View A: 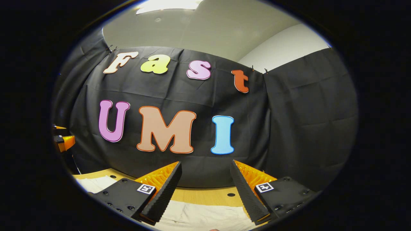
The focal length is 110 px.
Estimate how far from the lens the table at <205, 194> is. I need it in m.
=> approx. 0.515 m
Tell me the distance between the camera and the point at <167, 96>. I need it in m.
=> approx. 0.675 m
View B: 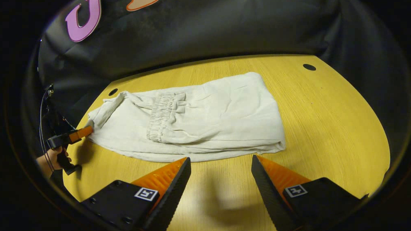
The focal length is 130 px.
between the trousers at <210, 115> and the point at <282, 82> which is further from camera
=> the point at <282, 82>
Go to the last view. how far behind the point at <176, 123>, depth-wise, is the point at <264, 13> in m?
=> approx. 0.041 m
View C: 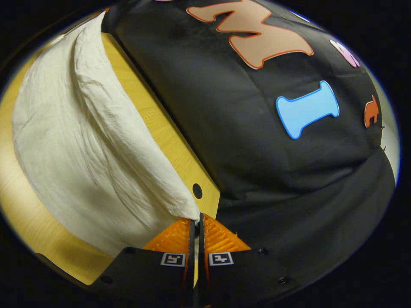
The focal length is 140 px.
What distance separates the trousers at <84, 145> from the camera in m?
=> approx. 0.123 m
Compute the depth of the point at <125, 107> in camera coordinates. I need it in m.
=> approx. 0.125 m
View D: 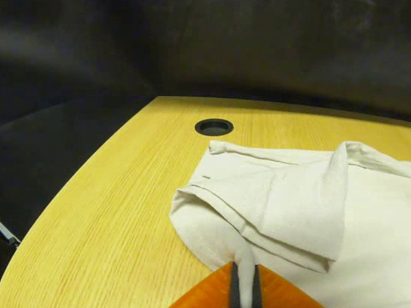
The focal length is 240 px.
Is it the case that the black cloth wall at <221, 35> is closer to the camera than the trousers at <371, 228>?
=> no
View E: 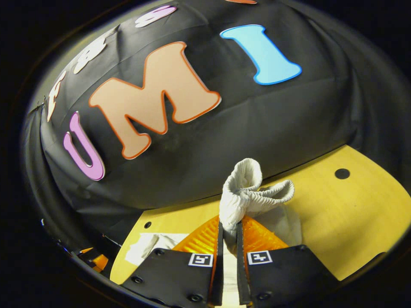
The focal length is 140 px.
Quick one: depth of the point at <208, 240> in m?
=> approx. 0.075 m
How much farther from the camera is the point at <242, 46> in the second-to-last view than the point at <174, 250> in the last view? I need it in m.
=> 0.259 m
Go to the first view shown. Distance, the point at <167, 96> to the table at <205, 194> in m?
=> approx. 0.819 m
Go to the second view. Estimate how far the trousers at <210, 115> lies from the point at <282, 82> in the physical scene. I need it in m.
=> approx. 0.243 m
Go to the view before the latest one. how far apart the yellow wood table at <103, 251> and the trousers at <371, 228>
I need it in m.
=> approx. 0.207 m
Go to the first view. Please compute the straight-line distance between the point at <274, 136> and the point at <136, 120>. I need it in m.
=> approx. 1.135 m
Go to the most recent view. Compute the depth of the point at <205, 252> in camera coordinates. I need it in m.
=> approx. 0.060 m
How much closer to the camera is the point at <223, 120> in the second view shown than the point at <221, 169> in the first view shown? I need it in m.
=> 0.393 m
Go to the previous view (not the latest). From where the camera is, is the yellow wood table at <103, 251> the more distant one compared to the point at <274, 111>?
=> no
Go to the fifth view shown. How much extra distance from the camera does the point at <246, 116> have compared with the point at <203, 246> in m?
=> approx. 0.213 m
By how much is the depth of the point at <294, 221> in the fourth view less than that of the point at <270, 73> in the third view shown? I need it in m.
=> 0.167 m
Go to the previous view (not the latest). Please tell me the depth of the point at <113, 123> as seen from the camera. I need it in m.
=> approx. 0.423 m
